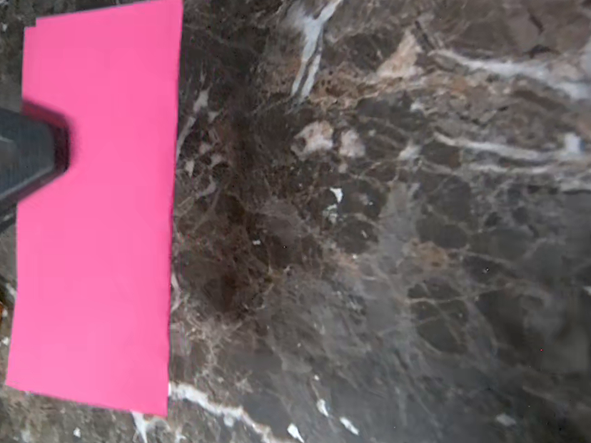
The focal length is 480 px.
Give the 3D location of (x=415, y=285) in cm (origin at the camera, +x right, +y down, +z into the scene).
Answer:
(3.3, 1.7, 15.0)

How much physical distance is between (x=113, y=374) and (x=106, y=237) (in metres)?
0.04

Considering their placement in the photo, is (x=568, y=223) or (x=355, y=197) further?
(x=355, y=197)

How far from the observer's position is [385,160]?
16.3cm

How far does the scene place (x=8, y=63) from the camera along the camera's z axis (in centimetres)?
36.3

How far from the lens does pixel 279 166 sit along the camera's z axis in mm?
185

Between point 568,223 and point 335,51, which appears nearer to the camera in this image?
point 568,223

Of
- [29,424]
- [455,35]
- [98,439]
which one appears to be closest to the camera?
[455,35]

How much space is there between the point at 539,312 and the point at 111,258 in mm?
113

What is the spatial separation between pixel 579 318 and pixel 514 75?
6.2 cm

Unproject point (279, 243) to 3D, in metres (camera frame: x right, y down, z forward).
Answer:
(-0.007, 0.008, 0.178)

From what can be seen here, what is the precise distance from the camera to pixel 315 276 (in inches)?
6.62

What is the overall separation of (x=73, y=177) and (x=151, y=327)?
0.166ft

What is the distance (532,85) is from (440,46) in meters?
0.03

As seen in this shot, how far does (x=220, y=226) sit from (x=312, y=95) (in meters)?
0.06

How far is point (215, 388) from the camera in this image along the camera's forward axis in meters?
0.18

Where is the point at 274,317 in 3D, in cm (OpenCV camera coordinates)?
(-0.9, 3.2, 17.4)

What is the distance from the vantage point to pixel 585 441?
125mm

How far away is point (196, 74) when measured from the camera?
22.2 centimetres

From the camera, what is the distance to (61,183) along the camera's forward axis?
0.14m

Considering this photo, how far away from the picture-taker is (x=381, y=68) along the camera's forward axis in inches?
6.68

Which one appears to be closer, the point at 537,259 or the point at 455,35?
the point at 537,259

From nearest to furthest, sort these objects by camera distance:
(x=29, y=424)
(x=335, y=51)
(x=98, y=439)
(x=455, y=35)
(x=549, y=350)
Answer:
(x=549, y=350) → (x=455, y=35) → (x=335, y=51) → (x=98, y=439) → (x=29, y=424)
